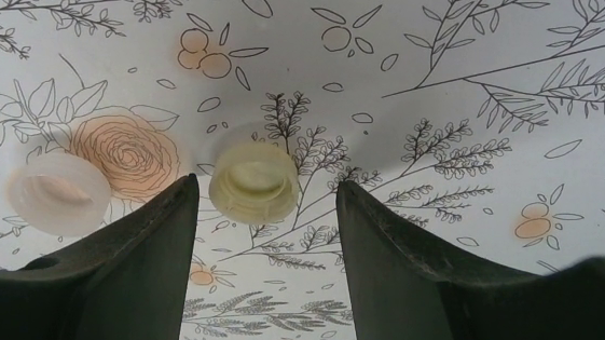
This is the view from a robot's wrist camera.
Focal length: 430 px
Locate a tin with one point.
tin not visible
Check the distance from my fingertips to the pale translucent cap at (59,191). Report lengths in mm.
about 75 mm
Do you have the yellowish cap in sight? (yes/no)
yes
